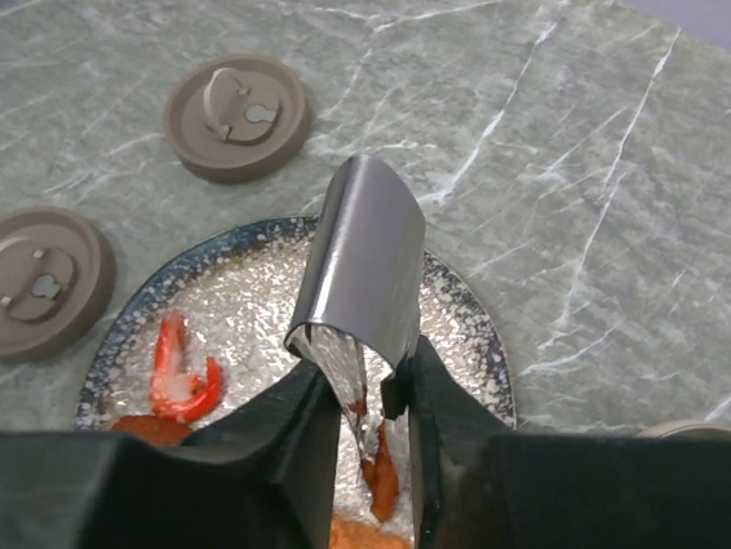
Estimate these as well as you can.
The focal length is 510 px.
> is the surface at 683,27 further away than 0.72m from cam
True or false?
false
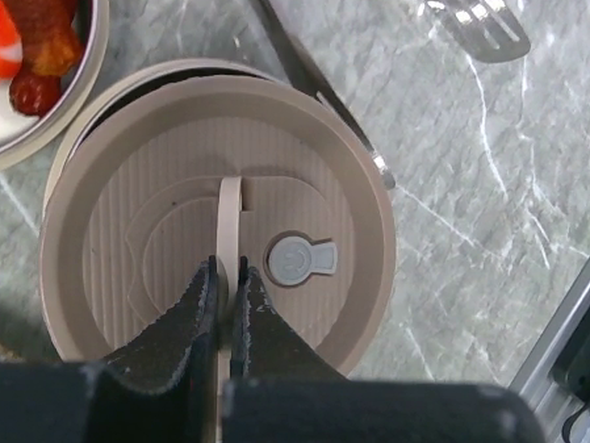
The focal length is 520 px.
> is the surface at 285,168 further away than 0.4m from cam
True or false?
false
